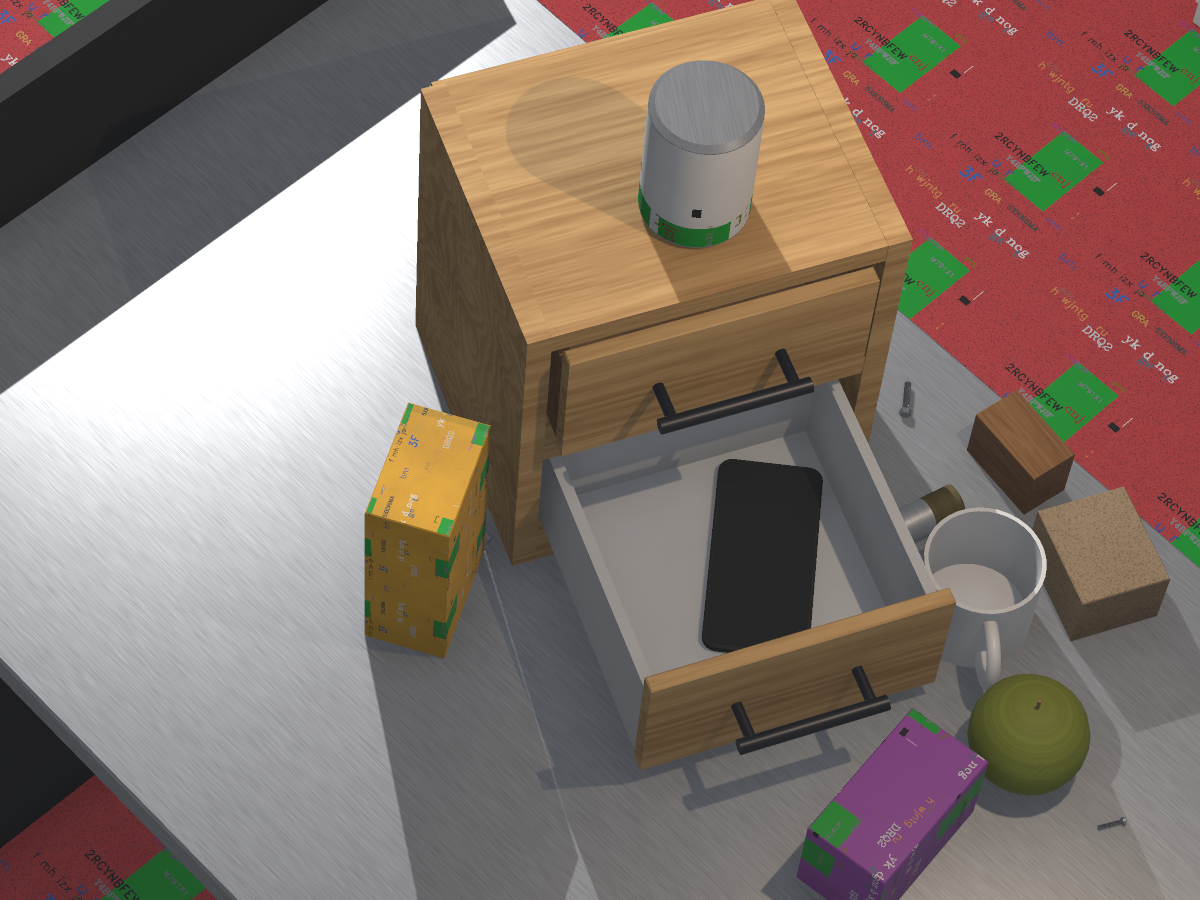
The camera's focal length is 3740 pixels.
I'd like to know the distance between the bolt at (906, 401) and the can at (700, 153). 0.43 meters.
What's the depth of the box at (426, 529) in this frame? 2.44 meters.
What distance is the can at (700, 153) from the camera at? 2.34 meters.
